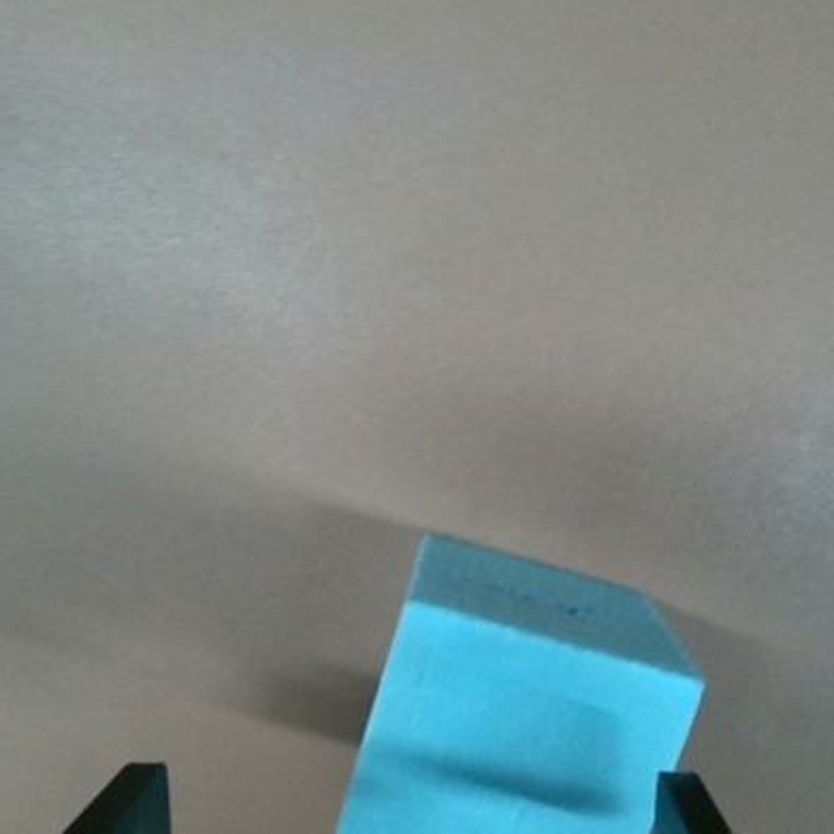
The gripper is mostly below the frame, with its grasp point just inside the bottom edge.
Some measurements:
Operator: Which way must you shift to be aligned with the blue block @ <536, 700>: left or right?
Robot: Right
